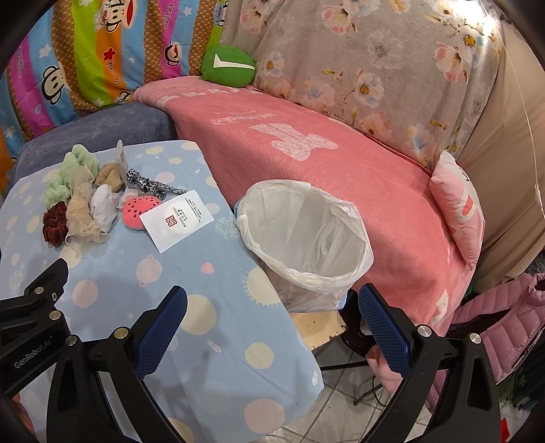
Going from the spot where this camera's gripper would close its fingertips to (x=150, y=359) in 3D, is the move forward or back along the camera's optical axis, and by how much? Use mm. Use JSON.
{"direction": "back", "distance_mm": 67}

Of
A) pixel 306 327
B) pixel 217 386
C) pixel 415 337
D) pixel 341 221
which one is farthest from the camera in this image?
pixel 306 327

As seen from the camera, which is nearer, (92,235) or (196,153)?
(92,235)

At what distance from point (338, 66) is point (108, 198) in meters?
1.071

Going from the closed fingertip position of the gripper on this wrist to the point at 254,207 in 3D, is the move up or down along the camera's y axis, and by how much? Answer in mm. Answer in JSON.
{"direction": "up", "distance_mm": 80}

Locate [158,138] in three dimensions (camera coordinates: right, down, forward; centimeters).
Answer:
(-47.1, -37.0, 70.9)

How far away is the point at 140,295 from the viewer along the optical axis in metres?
0.223

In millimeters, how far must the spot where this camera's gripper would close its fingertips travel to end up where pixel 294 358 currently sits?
156

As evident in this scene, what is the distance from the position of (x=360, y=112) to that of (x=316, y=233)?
76.4 cm

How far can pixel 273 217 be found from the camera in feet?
1.610

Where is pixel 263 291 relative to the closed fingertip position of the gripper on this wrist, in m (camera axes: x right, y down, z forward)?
(-0.015, 0.049, 0.151)

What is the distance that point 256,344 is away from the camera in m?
0.226

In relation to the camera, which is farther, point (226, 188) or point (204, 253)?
point (226, 188)

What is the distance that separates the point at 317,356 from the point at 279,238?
71.3cm

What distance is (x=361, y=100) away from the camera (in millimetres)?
814

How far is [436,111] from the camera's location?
61.4cm

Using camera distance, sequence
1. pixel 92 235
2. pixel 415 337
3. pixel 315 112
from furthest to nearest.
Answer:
pixel 315 112, pixel 92 235, pixel 415 337

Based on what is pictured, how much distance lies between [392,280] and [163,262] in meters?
0.460

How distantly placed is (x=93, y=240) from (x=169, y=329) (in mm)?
262

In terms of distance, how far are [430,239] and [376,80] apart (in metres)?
0.762

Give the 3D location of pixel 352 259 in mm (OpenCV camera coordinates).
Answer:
(149, 57, 378)

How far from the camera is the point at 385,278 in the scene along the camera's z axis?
43.1cm

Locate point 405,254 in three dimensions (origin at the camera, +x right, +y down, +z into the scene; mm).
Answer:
(281, 53, 388)

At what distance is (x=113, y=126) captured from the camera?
0.553 m

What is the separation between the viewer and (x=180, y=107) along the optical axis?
2.103 ft

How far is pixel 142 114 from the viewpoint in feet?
2.148

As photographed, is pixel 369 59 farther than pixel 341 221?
Yes
